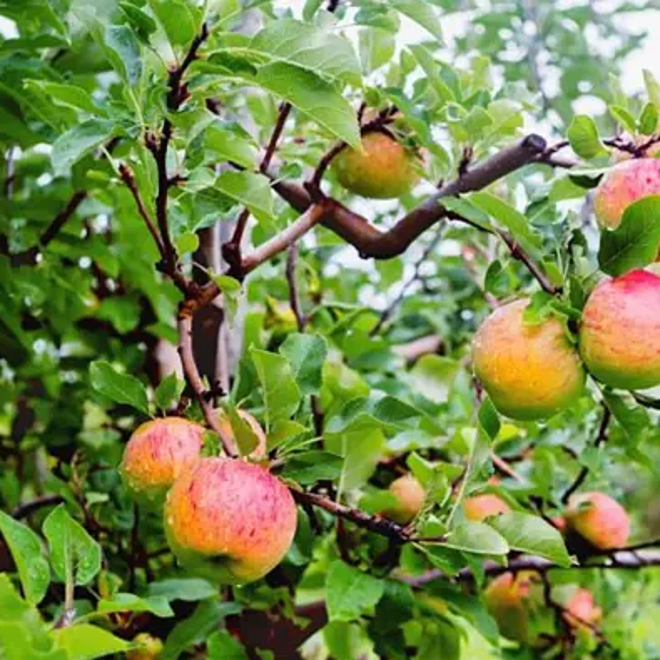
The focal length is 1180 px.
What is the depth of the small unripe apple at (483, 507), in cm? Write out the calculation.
Endpoints: (466, 516), (506, 503)
True size ≈ 4.4 cm
Size in the image = √((506 − 466)² + (516 − 503)²) = 42 px
Depth = focal length × true size ÷ size in the image = 1180 × 4.4 ÷ 42 = 123.6 cm
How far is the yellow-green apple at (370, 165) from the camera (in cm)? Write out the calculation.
Endpoints: (331, 167), (420, 167)
True size ≈ 7.4 cm
Size in the image = 420 − 331 = 89 px
Depth = focal length × true size ÷ size in the image = 1180 × 7.4 ÷ 89 = 98.1 cm
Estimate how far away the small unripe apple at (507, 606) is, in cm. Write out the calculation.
Endpoints: (518, 571), (518, 642)
True size ≈ 7.9 cm
Size in the image = 642 − 571 = 71 px
Depth = focal length × true size ÷ size in the image = 1180 × 7.9 ÷ 71 = 131.3 cm
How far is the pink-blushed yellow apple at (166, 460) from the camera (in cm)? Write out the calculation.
Endpoints: (193, 420), (130, 488)
True size ≈ 6.2 cm
Size in the image = √((193 − 130)² + (488 − 420)²) = 93 px
Depth = focal length × true size ÷ size in the image = 1180 × 6.2 ÷ 93 = 78.7 cm
